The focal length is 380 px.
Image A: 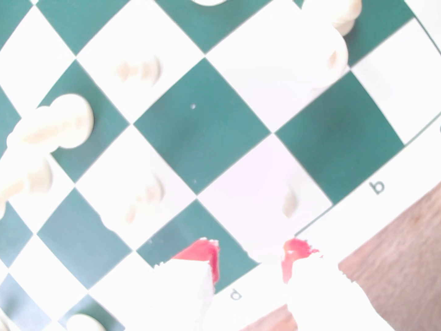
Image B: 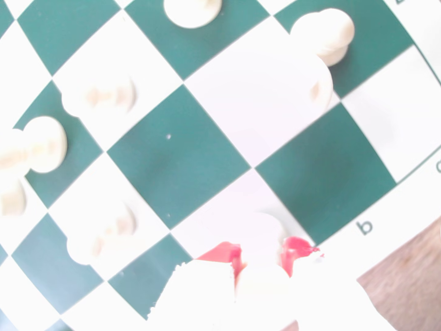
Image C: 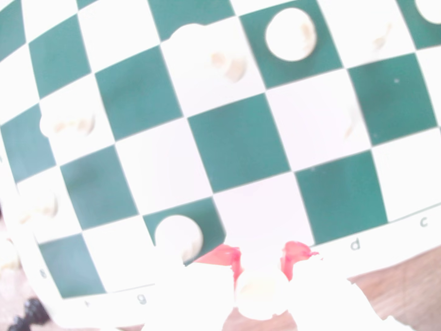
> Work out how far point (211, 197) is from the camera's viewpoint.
roughly 17.1 centimeters
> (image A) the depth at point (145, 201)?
roughly 13.4 centimeters
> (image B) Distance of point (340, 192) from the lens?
roughly 12.7 centimeters
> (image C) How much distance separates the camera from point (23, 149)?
roughly 18.0 centimeters
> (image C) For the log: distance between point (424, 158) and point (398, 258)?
roughly 5.1 centimeters
